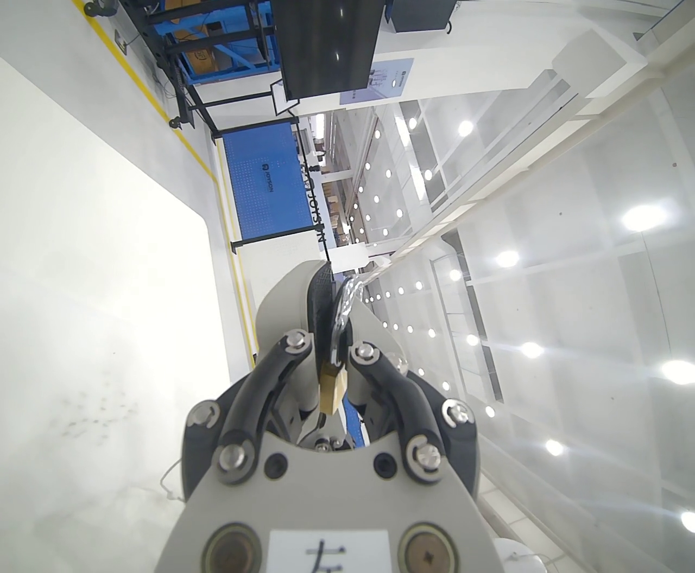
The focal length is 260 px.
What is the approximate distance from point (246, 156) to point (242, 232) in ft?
3.289

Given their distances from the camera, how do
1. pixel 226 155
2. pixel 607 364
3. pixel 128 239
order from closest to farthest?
pixel 128 239, pixel 226 155, pixel 607 364

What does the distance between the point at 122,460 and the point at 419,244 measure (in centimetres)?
936.7

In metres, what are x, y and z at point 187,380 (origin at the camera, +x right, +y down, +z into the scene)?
(-0.267, 0.167, 0.455)

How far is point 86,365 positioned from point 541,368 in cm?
812.5

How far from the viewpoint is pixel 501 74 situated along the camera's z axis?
3.334m

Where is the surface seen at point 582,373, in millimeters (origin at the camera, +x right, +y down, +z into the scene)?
(5348, 1878, 5348)

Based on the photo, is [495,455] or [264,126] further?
[495,455]

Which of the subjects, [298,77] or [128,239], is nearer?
[128,239]

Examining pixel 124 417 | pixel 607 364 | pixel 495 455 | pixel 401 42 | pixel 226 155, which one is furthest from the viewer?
pixel 495 455

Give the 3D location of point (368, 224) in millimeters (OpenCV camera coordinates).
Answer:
(1108, -2199, 9108)

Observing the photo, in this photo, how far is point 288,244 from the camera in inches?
129.99

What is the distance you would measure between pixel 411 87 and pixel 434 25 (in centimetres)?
69.9

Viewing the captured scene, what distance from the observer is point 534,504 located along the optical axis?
637.4cm

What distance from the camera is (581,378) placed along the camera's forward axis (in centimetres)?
535.1

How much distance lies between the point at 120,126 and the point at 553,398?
8.599 meters

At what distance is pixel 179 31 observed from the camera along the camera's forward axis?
202.9cm

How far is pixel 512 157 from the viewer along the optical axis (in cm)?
562.3

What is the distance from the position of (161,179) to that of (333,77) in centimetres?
175.2

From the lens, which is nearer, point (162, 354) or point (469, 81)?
point (162, 354)

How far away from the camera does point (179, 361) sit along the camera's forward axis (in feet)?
1.448

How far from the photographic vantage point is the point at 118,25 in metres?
1.486

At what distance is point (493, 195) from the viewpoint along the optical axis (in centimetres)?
694.4
